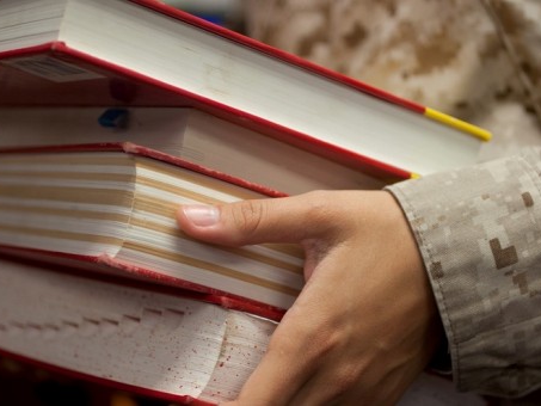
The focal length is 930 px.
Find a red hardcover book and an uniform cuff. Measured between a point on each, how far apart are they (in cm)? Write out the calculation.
Red hardcover book: at (117, 219), depth: about 37.4 cm
Uniform cuff: at (499, 274), depth: about 39.9 cm
Difference across the image: about 16.1 cm
Depth difference = 39.9 - 37.4 = 2.5 cm
Total distance = sqrt(difference across the image^2 + depth difference^2) = sqrt(16.1^2 + 2.5^2) = 16.3 cm
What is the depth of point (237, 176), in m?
0.405
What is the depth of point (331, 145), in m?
0.410
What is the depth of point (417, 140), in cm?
43.4
